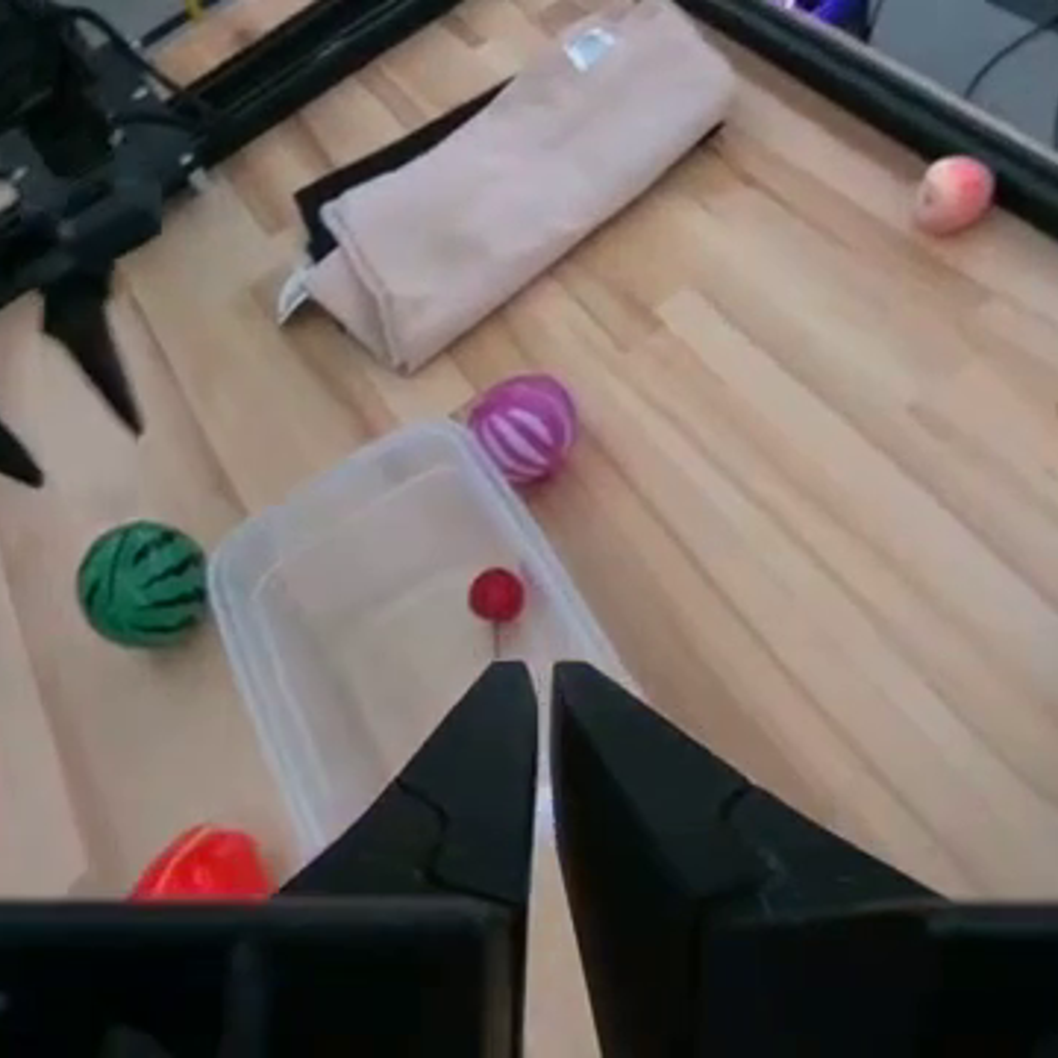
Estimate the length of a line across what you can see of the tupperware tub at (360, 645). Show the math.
Actual size ≈ 12.4 cm
Edges: (248, 705), (543, 533)
Size in the image = √((543 − 248)² + (705 − 533)²) = 341 px
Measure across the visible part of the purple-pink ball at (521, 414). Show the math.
Actual size ≈ 4.6 cm
Edges: (500, 382), (558, 468)
Size in the image = √((558 − 500)² + (468 − 382)²) = 104 px
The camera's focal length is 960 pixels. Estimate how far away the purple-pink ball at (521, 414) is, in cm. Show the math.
Depth = focal length × actual size / size in the image = 960 × 4.6 / 104 = 42.5 cm
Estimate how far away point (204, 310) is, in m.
0.590
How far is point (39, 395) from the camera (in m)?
0.597
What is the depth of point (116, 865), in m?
0.421
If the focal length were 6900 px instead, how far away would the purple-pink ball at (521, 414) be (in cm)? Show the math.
Depth = focal length × actual size / size in the image = 6900 × 4.6 / 104 = 305.2 cm
